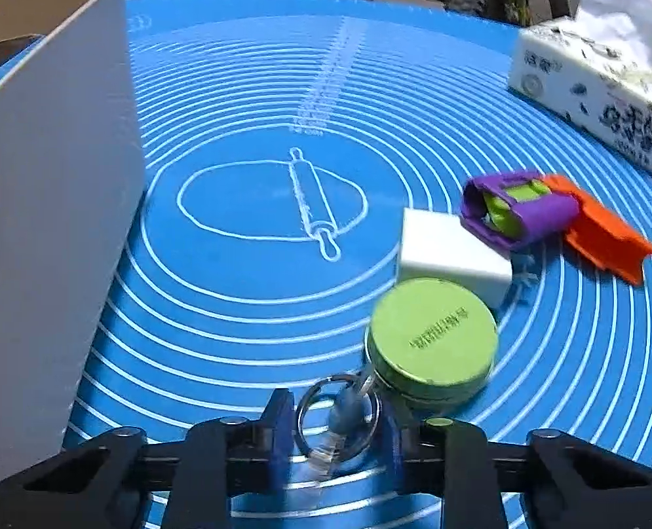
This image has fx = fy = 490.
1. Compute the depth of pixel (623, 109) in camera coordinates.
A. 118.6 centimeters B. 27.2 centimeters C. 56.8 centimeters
B.
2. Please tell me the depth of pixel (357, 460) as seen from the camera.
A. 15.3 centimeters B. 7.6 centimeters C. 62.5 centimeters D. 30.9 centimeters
A.
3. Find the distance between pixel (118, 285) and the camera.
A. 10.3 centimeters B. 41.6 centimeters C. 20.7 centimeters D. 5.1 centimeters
C.
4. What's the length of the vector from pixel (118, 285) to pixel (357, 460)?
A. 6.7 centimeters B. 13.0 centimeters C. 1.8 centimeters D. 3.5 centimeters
B.
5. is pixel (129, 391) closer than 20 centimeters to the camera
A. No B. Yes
B.
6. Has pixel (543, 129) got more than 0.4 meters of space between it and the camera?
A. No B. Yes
A.
